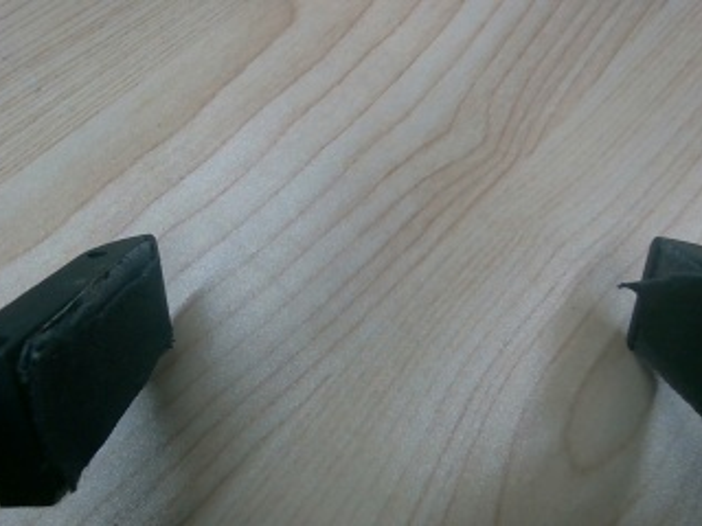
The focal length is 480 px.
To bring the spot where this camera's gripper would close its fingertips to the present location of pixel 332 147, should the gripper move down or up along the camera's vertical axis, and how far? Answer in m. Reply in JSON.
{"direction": "up", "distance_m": 0.029}

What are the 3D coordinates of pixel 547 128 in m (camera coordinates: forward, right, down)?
(0.115, 0.048, -0.033)

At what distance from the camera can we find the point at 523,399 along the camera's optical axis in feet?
0.297

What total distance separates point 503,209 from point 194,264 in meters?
0.069

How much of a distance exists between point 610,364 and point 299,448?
0.207ft

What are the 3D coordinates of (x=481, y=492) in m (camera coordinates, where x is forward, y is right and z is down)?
(0.085, 0.024, 0.041)

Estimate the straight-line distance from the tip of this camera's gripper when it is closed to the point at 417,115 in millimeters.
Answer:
39

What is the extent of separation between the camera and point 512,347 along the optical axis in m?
0.095

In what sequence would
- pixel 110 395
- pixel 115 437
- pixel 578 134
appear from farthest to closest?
pixel 578 134
pixel 115 437
pixel 110 395

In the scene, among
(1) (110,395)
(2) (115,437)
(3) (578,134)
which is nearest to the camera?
(1) (110,395)

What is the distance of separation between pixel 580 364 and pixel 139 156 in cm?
10.8

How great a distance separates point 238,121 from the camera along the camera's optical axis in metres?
0.117

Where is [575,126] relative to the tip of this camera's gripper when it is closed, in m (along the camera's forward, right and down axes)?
(0.004, 0.043, -0.036)

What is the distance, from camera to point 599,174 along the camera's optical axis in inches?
4.32

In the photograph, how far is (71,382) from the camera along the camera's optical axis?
61 millimetres

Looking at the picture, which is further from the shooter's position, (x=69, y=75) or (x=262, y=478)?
(x=69, y=75)

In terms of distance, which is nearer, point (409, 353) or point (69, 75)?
point (409, 353)

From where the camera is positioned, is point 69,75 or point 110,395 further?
point 69,75

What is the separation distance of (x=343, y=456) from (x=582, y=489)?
44 millimetres

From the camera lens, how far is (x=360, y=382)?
9.3 cm

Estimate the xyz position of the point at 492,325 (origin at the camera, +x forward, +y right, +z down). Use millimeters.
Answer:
(96, 29, 13)

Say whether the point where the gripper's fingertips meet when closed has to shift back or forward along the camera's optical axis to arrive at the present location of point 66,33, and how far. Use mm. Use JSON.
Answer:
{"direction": "forward", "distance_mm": 18}

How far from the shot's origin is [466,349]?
0.095 m

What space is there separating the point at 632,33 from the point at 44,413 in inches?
6.09

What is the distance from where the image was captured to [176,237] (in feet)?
0.345

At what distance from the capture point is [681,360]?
0.244 ft
